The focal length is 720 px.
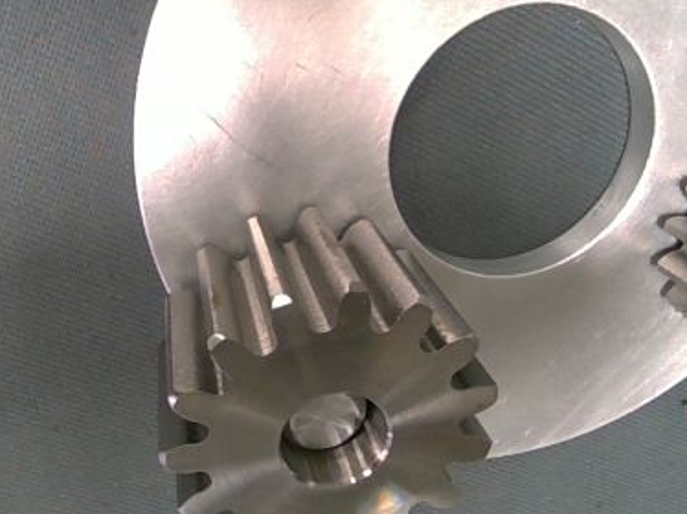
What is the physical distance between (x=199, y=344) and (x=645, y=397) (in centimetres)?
10.6

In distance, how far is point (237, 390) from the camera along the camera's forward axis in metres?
0.101

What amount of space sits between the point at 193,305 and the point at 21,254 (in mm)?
34

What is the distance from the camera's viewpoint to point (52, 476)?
0.147m

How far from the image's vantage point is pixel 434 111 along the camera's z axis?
0.441 ft

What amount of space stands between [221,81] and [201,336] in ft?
0.136

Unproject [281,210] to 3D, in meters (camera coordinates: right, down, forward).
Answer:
(-0.011, -0.008, 0.127)

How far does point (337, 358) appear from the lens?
0.103m

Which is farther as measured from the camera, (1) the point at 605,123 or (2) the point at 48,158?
(1) the point at 605,123

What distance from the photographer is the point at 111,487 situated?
0.151 m

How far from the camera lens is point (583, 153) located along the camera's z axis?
0.145 m

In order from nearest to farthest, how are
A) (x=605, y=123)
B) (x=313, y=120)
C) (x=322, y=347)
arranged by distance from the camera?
(x=322, y=347) < (x=313, y=120) < (x=605, y=123)

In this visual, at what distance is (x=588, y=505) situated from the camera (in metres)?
0.188

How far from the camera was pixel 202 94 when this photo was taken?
0.115 meters

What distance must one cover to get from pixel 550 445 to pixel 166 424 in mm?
93

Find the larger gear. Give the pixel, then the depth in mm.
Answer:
(322,417), 114 mm

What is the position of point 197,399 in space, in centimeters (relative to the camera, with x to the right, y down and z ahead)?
(-2.0, 2.0, 10.0)

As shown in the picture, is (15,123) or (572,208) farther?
(572,208)
